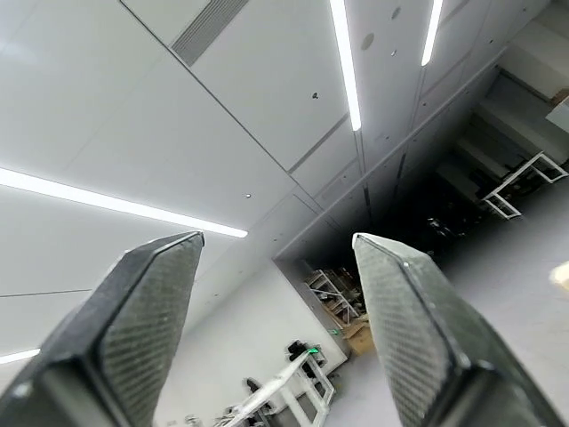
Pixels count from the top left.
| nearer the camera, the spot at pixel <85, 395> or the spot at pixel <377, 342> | spot at pixel <85, 395> |
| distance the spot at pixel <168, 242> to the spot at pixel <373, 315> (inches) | 3 |
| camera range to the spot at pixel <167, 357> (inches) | 3 |
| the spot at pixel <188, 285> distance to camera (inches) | 4 |
